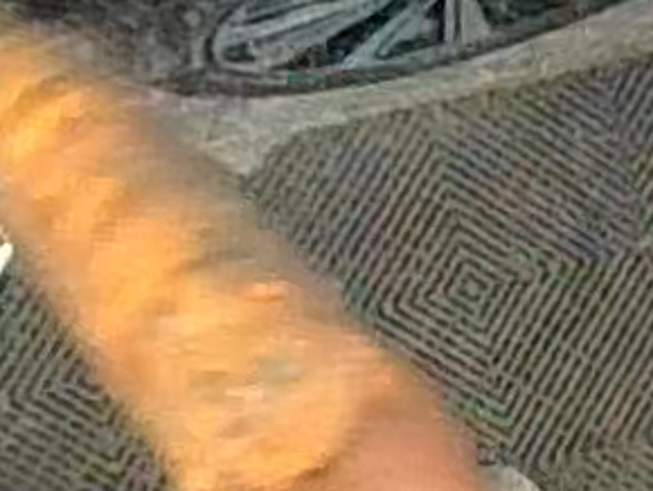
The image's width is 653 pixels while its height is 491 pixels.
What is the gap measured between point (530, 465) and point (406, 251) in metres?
0.269

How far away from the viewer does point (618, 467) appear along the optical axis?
1.494 meters

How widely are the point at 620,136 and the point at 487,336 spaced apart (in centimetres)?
26.3

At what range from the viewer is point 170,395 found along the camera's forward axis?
1.358ft

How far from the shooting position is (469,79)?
1489mm

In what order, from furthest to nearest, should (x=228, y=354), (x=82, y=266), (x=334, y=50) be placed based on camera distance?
(x=334, y=50) → (x=82, y=266) → (x=228, y=354)

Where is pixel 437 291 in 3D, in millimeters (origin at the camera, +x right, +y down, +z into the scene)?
(122, 50, 1512)

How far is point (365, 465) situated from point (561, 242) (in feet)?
3.575

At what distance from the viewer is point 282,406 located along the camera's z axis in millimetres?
409

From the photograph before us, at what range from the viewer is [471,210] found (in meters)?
1.509

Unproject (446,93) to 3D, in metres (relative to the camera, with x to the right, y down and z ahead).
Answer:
(0.129, -0.162, 1.492)

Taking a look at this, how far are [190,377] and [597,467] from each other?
1160 mm

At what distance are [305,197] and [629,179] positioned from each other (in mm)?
356

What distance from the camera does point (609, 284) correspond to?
1514mm

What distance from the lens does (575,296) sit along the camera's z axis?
1514 millimetres

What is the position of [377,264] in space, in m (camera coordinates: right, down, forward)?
(0.055, 0.021, 1.509)

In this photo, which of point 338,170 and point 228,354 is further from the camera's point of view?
point 338,170

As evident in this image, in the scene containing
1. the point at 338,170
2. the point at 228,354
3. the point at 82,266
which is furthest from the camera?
the point at 338,170

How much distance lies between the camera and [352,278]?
1.506 meters

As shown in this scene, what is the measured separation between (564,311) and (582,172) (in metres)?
0.154

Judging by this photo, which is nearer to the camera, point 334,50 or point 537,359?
point 334,50

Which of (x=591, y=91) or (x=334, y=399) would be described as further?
(x=591, y=91)

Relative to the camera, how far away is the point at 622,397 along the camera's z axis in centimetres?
150.4
